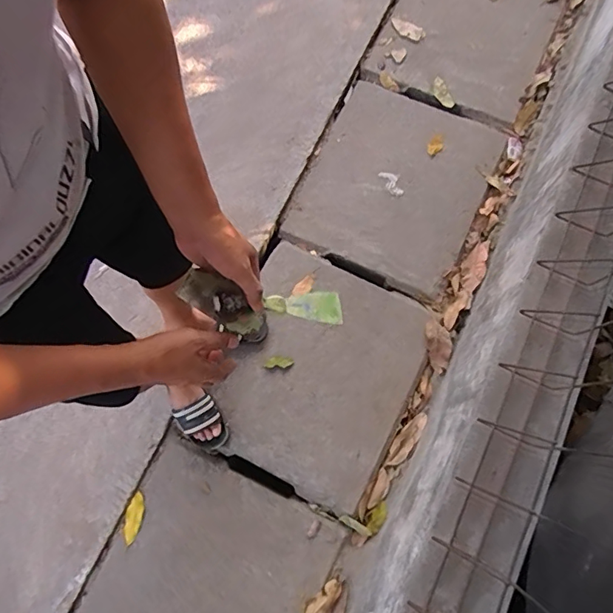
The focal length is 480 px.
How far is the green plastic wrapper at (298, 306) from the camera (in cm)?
64.8
